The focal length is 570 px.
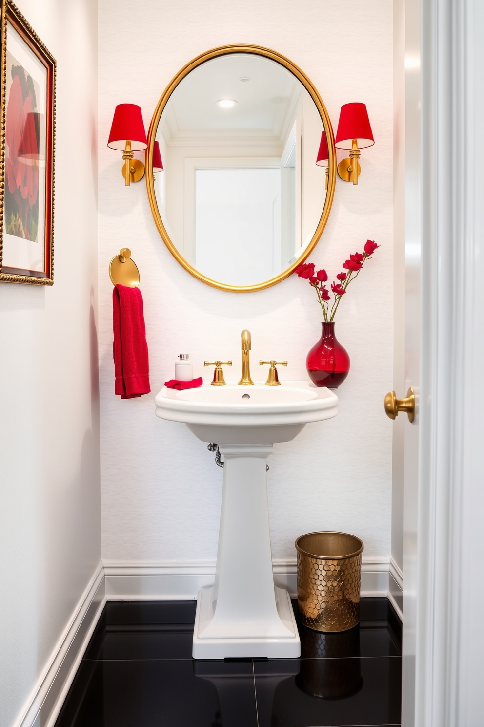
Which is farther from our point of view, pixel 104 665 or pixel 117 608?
pixel 117 608

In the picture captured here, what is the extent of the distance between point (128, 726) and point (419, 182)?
148cm

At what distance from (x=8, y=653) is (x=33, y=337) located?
70cm

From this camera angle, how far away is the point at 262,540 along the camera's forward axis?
1818 mm

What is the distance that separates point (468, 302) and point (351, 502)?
163 centimetres

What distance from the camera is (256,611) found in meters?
1.82

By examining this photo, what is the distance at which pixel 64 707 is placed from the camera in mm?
1528

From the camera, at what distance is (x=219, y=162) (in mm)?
2086

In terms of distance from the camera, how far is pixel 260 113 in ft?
6.81

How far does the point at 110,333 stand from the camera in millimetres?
2121

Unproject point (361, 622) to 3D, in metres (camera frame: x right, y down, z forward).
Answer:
(0.42, 0.92, 2.01)

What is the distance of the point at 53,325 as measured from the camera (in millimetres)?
1548

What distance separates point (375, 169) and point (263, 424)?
1.14 m

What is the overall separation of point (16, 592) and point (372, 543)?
138 centimetres

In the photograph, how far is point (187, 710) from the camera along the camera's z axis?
1.54m

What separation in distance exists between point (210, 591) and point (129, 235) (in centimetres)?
134

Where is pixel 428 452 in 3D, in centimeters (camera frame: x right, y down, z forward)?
(25, 12, 75)

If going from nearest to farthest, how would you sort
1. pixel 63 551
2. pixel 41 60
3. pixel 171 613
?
pixel 41 60 < pixel 63 551 < pixel 171 613

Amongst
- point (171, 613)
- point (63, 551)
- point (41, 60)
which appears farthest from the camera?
point (171, 613)

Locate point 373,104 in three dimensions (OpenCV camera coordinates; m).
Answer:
(0.49, -0.96, 2.10)

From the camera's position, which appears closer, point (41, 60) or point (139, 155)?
point (41, 60)

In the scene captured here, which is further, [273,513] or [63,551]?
[273,513]

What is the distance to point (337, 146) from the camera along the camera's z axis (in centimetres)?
205
